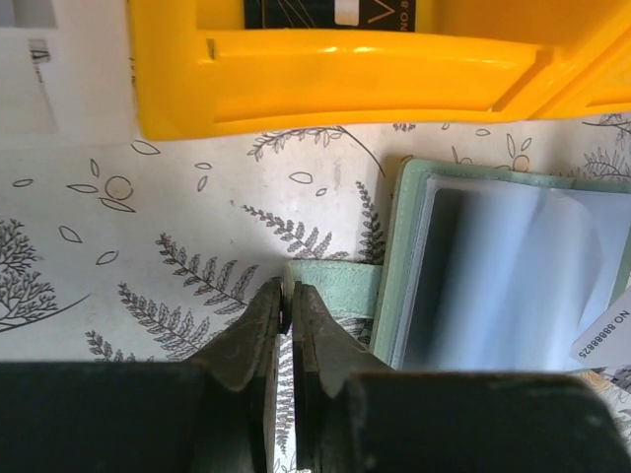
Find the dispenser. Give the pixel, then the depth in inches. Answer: I don't see the dispenser anywhere in the frame.
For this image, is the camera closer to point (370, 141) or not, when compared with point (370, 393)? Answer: No
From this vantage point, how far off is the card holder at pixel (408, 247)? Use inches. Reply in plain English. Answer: The camera is separated from the card holder at pixel (408, 247) by 6.5 inches.
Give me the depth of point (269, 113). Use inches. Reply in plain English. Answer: By my estimate, point (269, 113) is 4.0 inches from the camera.
